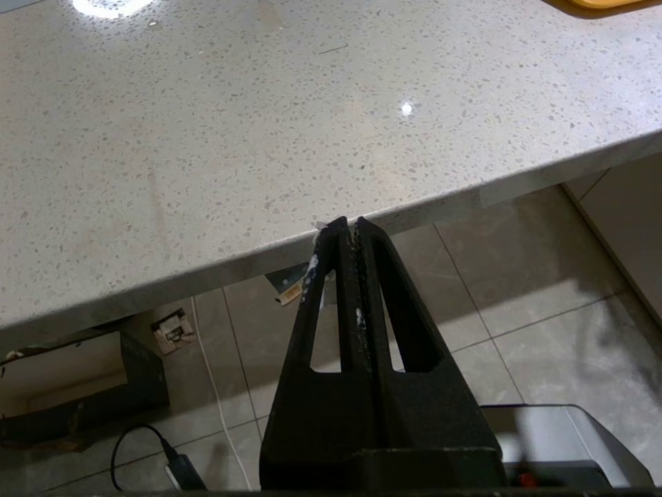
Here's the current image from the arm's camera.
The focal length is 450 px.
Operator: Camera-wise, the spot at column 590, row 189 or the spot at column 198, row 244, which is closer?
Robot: Of the spot at column 590, row 189 and the spot at column 198, row 244, the camera is closer to the spot at column 198, row 244.
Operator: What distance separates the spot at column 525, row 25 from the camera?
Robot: The distance from the camera to the spot at column 525, row 25 is 37.5cm.
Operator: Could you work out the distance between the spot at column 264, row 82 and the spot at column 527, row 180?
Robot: distance from the spot at column 264, row 82 to the spot at column 527, row 180 is roughly 20.2cm
